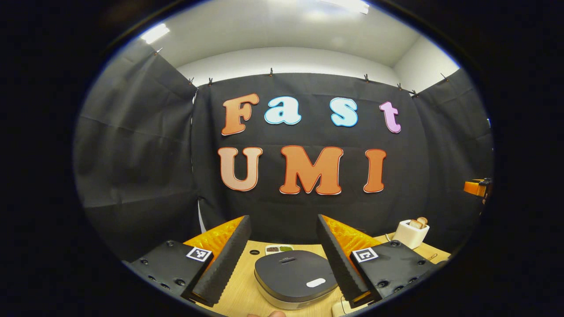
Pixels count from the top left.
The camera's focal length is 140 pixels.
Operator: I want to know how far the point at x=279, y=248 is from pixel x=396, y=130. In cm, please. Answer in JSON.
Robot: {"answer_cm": 113.4}
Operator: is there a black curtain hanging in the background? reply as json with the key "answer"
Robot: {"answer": "yes"}
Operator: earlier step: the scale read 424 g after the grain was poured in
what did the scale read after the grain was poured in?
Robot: the scale read 424 g.
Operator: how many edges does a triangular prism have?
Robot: nine edges
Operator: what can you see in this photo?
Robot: there are colourful letters on black curtains, a dark rounded lidded object on a wooden table, a white container at the right, and two black and orange gripper fingers.
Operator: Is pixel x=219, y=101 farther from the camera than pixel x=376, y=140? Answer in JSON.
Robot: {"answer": true}
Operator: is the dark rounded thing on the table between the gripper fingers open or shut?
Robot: it looks shut
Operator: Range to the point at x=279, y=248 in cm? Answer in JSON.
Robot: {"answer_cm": 63.8}
